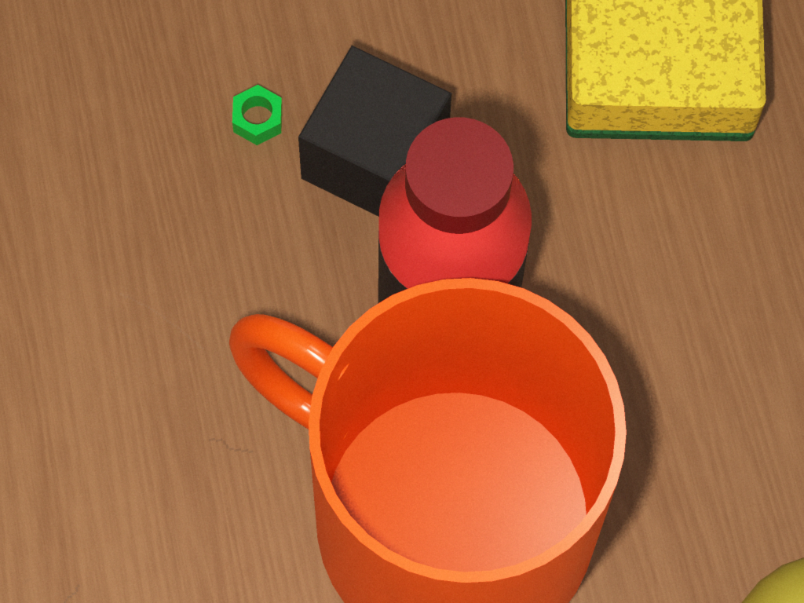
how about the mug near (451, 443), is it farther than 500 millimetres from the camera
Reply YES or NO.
YES

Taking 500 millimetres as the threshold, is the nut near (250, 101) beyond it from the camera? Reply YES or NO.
YES

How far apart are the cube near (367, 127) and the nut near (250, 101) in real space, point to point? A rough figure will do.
About 55 millimetres

